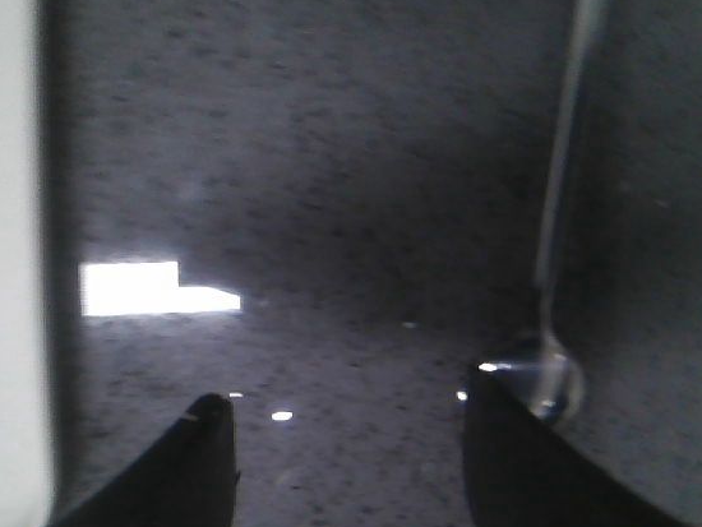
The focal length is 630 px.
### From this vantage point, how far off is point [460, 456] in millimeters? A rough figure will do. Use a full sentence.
Seen from the camera, point [460, 456] lies at a depth of 195 millimetres.

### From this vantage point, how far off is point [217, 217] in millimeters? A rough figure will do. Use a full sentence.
Seen from the camera, point [217, 217] lies at a depth of 176 millimetres.

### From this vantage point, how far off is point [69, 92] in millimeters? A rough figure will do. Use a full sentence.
Seen from the camera, point [69, 92] lies at a depth of 168 millimetres.

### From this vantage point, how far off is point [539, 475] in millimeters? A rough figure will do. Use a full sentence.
Seen from the camera, point [539, 475] lies at a depth of 82 millimetres.

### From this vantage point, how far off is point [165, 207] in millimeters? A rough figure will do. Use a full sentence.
Seen from the camera, point [165, 207] lies at a depth of 175 millimetres.

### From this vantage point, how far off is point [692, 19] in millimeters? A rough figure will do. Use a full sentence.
Seen from the camera, point [692, 19] lies at a depth of 172 millimetres.

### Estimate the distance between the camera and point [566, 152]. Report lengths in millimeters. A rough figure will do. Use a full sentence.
Along the camera's viewing axis, point [566, 152] is 177 millimetres out.

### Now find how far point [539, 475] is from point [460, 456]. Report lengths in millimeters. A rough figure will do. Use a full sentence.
A straight line from point [460, 456] to point [539, 475] would be 118 millimetres long.

